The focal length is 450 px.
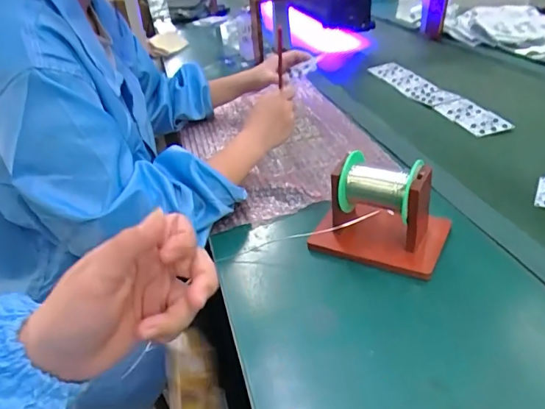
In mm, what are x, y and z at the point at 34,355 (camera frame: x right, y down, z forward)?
(-139, 88, 265)

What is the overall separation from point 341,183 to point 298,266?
0.329ft

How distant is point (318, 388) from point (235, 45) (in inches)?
48.37

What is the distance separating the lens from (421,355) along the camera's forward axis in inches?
15.00

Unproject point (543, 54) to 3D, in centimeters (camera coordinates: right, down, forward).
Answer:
(61.2, -33.9, 101.6)

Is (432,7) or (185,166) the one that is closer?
(185,166)

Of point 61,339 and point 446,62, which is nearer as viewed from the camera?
point 61,339

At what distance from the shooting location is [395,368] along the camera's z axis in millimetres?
376

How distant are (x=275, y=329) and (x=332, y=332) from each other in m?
0.054

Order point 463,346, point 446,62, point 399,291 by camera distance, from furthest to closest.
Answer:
1. point 446,62
2. point 399,291
3. point 463,346

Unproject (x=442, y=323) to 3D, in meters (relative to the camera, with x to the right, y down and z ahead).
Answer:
(0.152, 0.106, 0.404)

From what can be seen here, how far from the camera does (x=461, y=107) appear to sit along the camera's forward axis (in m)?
0.822

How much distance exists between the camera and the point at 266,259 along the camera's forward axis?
511mm

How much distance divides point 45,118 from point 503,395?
19.55 inches

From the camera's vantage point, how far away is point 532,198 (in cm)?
56.5

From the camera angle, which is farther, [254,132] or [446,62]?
[446,62]

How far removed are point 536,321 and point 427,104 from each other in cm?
55.1

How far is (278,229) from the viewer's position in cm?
55.6

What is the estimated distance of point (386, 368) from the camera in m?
0.378

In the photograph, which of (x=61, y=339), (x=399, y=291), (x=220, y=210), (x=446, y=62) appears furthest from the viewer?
(x=446, y=62)

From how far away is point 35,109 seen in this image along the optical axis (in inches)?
18.80

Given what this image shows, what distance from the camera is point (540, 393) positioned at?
13.30 inches

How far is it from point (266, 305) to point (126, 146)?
0.261 m
